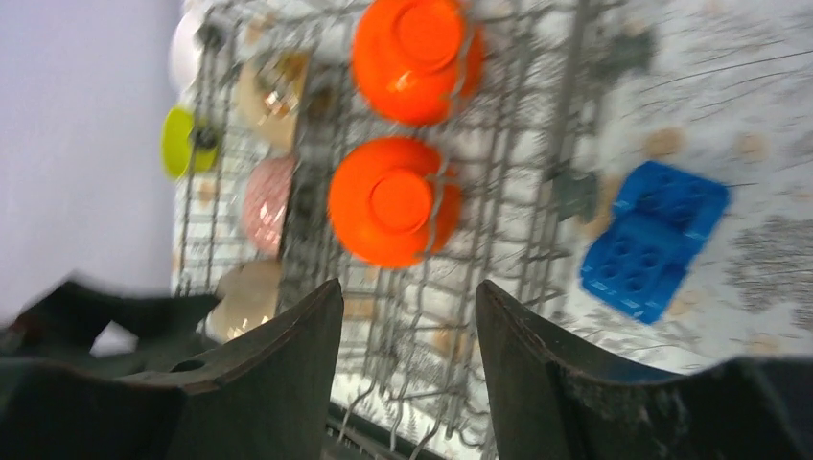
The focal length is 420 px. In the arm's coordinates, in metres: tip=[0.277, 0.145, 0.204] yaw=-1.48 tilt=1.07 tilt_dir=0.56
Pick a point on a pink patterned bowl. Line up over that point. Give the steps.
Pink patterned bowl: pixel (267, 191)
Where the gripper would land: (583, 263)
Error right in the image ~ -0.270 m
Error up in the image ~ 0.067 m
Image right, in the arm's axes = (cos(yaw), sin(yaw)) = (cos(-1.48), sin(-1.48)) = (0.091, -0.996)
Image up, in the arm's axes = (-sin(yaw), cos(yaw)) = (0.996, 0.091)
Move = error right * image right + error up * image up = -0.270 * (0.091, -0.996) + 0.067 * (0.996, 0.091) = (0.042, 0.275) m
Target = tip + move = (0.277, 0.145) + (0.042, 0.275) = (0.319, 0.420) m
Distance to move = sqrt(0.042**2 + 0.275**2) = 0.278 m
Lined up already (within 0.02 m)? 0.278 >= 0.02, so no
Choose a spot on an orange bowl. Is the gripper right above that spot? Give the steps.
Orange bowl: pixel (410, 33)
Where the gripper would land: (583, 263)
Error right in the image ~ -0.085 m
Error up in the image ~ 0.161 m
Image right, in the arm's axes = (cos(yaw), sin(yaw)) = (cos(-1.48), sin(-1.48)) = (0.091, -0.996)
Image up, in the arm's axes = (-sin(yaw), cos(yaw)) = (0.996, 0.091)
Move = error right * image right + error up * image up = -0.085 * (0.091, -0.996) + 0.161 * (0.996, 0.091) = (0.153, 0.099) m
Target = tip + move = (0.277, 0.145) + (0.153, 0.099) = (0.430, 0.244) m
Distance to move = sqrt(0.153**2 + 0.099**2) = 0.182 m
Lined up (within 0.02 m)? 0.182 >= 0.02, so no
